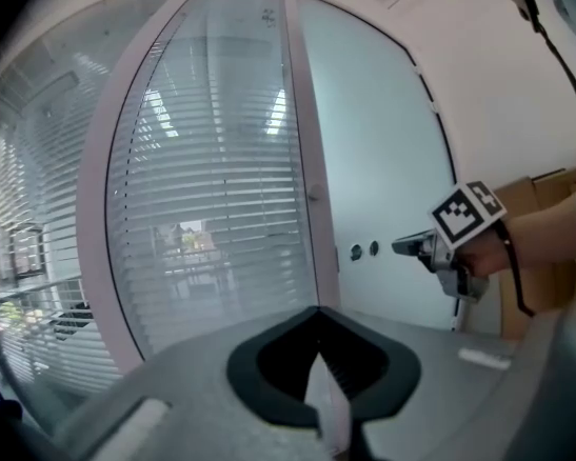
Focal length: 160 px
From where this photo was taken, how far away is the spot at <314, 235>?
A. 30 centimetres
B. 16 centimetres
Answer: A. 30 centimetres
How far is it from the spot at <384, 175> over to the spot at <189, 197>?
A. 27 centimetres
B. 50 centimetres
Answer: B. 50 centimetres
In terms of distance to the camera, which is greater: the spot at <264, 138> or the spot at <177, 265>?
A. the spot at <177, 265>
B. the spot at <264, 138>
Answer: B. the spot at <264, 138>
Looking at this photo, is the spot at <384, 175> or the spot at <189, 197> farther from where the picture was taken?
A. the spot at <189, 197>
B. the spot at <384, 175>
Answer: B. the spot at <384, 175>
